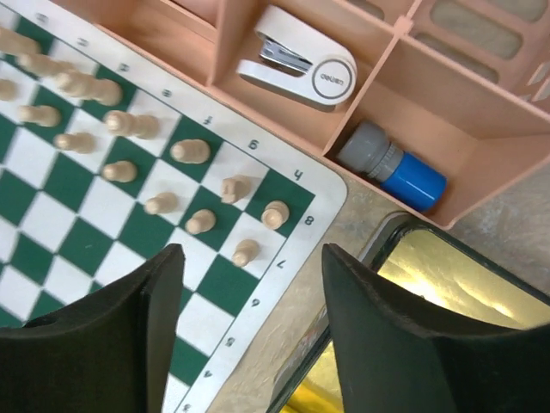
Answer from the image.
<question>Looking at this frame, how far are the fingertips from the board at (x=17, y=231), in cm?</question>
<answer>25</answer>
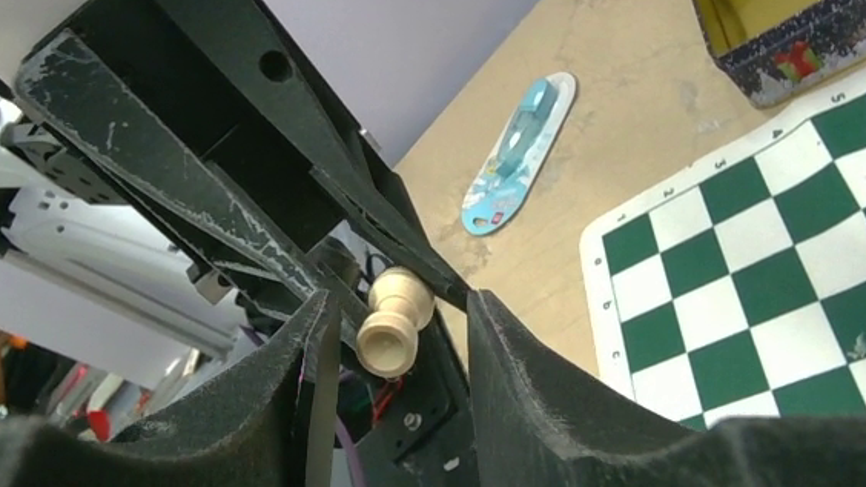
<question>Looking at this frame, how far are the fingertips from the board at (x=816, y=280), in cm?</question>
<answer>29</answer>
